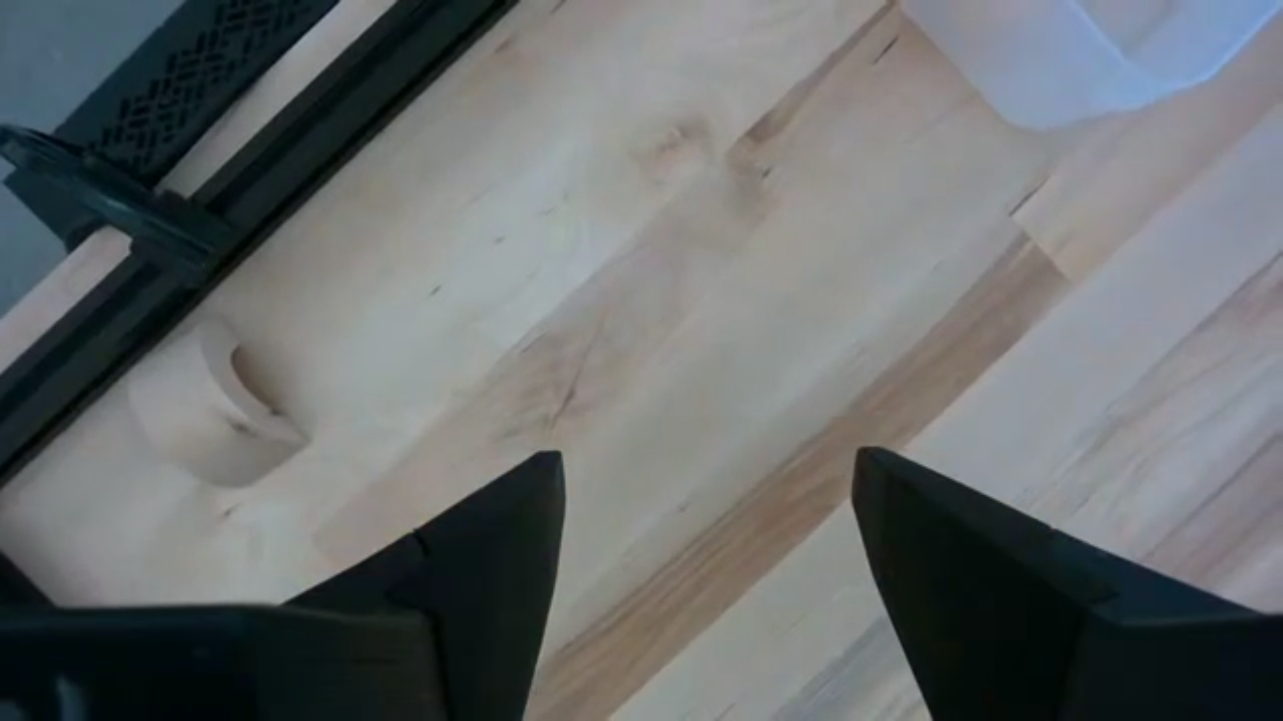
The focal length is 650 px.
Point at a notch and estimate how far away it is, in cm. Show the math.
Location: (213, 407)
Opposite edges: (162, 347), (257, 479)
Apparent span = sqrt((257 - 162)^2 + (479 - 347)^2) = 163 px
Physical span: about 5.7 cm
Depth = focal length * physical span / apparent span = 650 * 5.7 / 163 = 22.7 cm
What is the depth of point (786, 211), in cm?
25.0
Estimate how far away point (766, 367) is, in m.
0.25
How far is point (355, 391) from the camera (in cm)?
25.0
